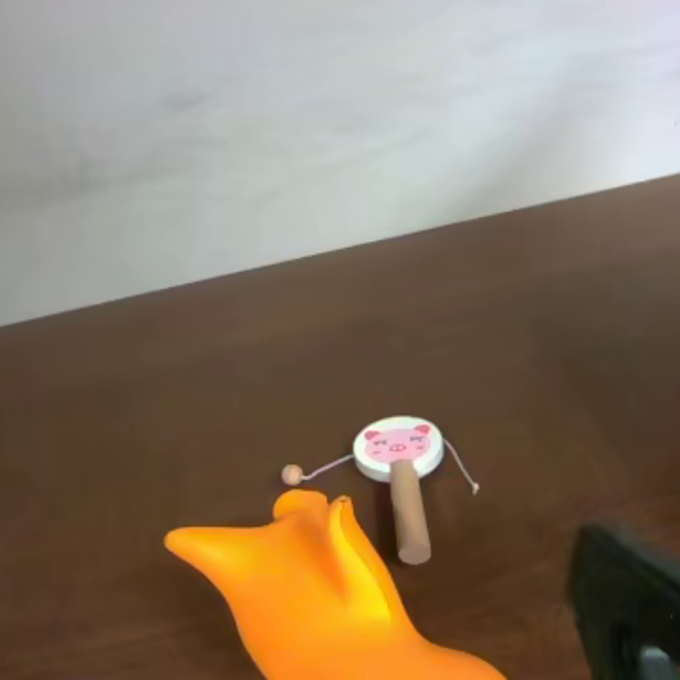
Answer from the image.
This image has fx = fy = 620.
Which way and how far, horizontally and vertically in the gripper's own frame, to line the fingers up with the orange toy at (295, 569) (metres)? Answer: 0.005 metres right / 0.104 metres down
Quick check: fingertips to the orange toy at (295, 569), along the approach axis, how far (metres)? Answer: Approximately 0.096 metres
